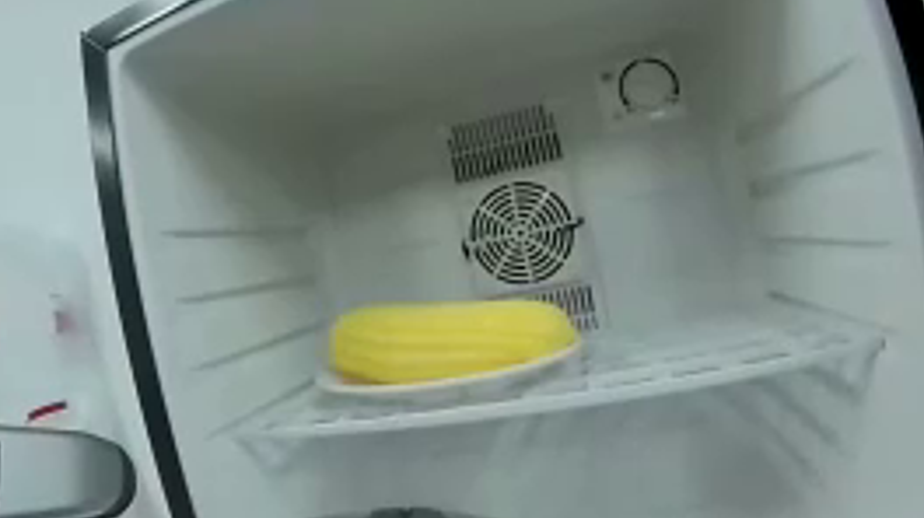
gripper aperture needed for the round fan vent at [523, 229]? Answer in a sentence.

Measured across, the round fan vent at [523, 229] comes to 8.1 cm.

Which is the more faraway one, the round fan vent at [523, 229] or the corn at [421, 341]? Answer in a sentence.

Of the round fan vent at [523, 229] and the corn at [421, 341], the one farther from the camera is the round fan vent.

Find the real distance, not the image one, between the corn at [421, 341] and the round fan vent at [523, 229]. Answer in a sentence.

The corn at [421, 341] and the round fan vent at [523, 229] are 15.3 cm apart.

